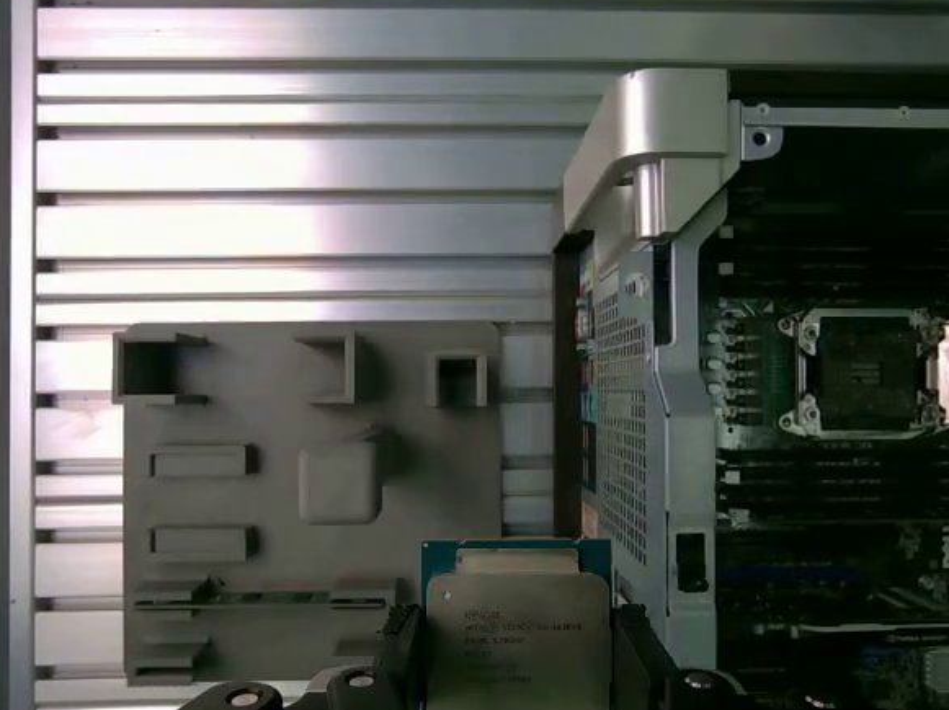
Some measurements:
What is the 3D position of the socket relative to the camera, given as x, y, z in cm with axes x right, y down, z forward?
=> (22.1, -0.3, 37.1)
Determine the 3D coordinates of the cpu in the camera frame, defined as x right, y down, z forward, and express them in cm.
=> (0.9, 6.3, 14.8)
